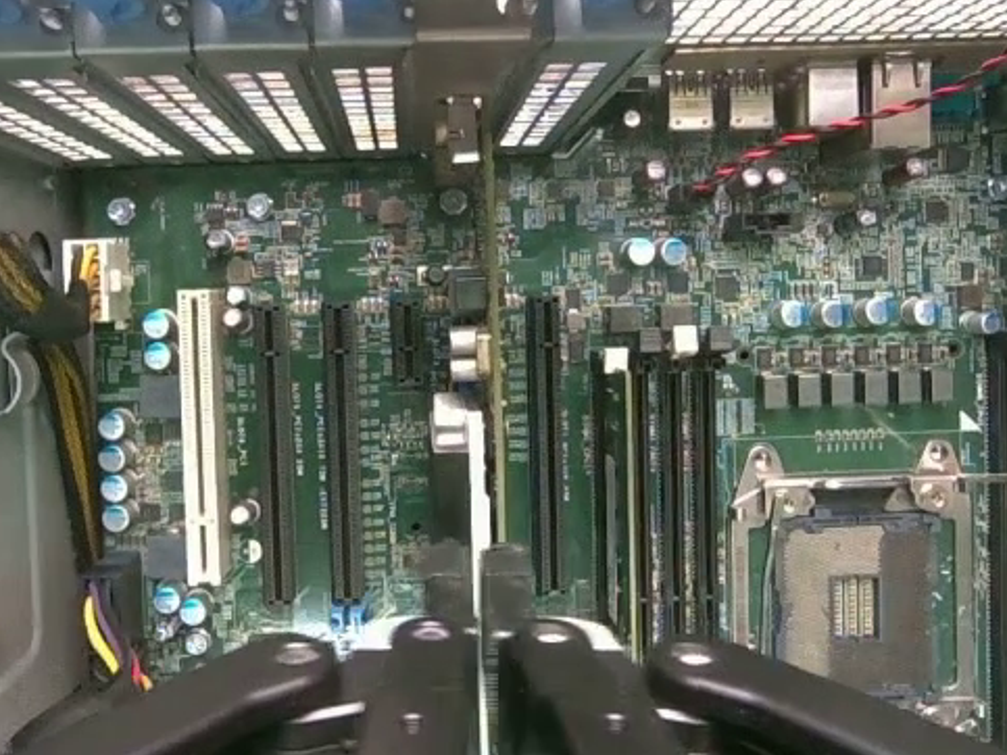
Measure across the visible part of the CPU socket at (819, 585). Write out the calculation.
Actual size ≈ 7.8 cm
Edge pixels: (731, 587), (973, 582)
Apparent size = √((973 − 731)² + (587 − 582)²) = 242 px
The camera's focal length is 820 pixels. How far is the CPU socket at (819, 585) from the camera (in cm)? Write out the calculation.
Distance from the camera = focal length × actual size ÷ apparent size = 820 × 7.8 ÷ 242 = 26.4 cm
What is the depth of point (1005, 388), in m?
0.255
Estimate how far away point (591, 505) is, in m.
0.254
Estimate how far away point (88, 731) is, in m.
0.085
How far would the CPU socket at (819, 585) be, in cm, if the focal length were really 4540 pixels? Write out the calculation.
Distance from the camera = focal length × actual size ÷ apparent size = 4540 × 7.8 ÷ 242 = 146.3 cm
